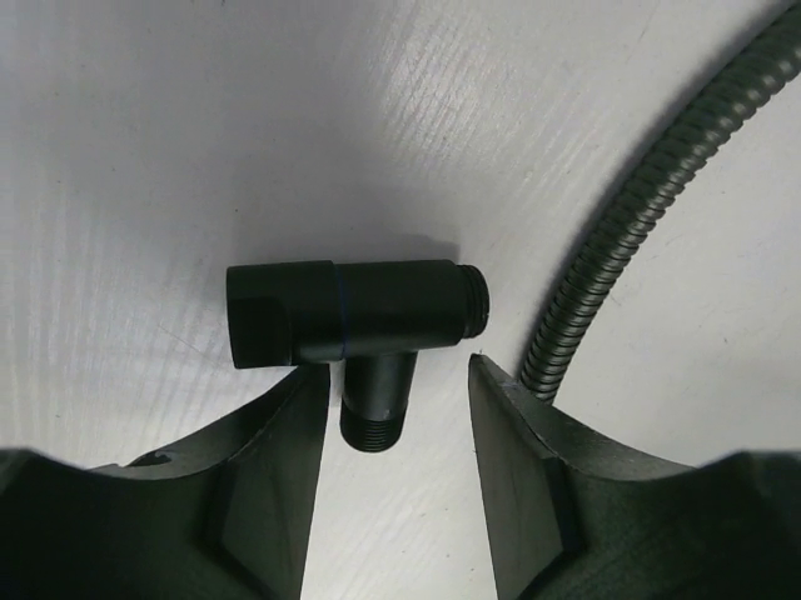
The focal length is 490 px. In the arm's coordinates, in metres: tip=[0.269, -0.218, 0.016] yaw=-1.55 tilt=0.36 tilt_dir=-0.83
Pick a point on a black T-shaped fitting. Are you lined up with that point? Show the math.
Black T-shaped fitting: at (366, 315)
Spot straight below the gripper: (398, 364)
Offset right in the picture ≈ -0.010 m
Offset up in the picture ≈ 0.029 m
Picture right, in the arm's axes = (cos(yaw), sin(yaw)) = (cos(-1.55), sin(-1.55)) = (0.021, -1.000)
Picture up, in the arm's axes = (-sin(yaw), cos(yaw)) = (1.000, 0.021)
Move = offset right × picture right + offset up × picture up = -0.010 × (0.021, -1.000) + 0.029 × (1.000, 0.021) = (0.029, 0.011) m
Goal = tip + move = (0.269, -0.218) + (0.029, 0.011) = (0.298, -0.207) m
Length of the move = √(0.029² + 0.011²) = 0.031 m
Lined up (within 0.02 m)? 0.031 ≥ 0.02, so no
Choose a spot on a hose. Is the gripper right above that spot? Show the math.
Hose: at (766, 65)
Spot straight below the gripper: (398, 364)
Offset right in the picture ≈ 0.095 m
Offset up in the picture ≈ 0.078 m
Picture right, in the arm's axes = (cos(yaw), sin(yaw)) = (cos(-1.55), sin(-1.55)) = (0.021, -1.000)
Picture up, in the arm's axes = (-sin(yaw), cos(yaw)) = (1.000, 0.021)
Move = offset right × picture right + offset up × picture up = 0.095 × (0.021, -1.000) + 0.078 × (1.000, 0.021) = (0.080, -0.093) m
Goal = tip + move = (0.269, -0.218) + (0.080, -0.093) = (0.349, -0.311) m
Length of the move = √(0.080² + (-0.093)²) = 0.123 m
Lined up (within 0.02 m)? 0.123 ≥ 0.02, so no
